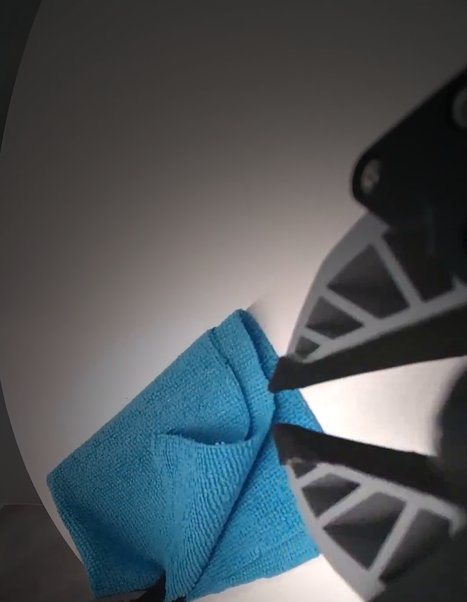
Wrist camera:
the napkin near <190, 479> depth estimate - 7.5 in
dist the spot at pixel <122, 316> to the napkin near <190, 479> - 5.3 in
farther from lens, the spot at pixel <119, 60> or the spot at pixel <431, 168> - The spot at pixel <119, 60>
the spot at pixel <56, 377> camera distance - 13.9 in
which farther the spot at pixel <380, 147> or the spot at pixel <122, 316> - The spot at pixel <122, 316>
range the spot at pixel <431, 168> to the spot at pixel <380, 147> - 0.5 in
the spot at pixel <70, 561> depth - 69.1 in
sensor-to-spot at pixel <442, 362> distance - 5.5 in
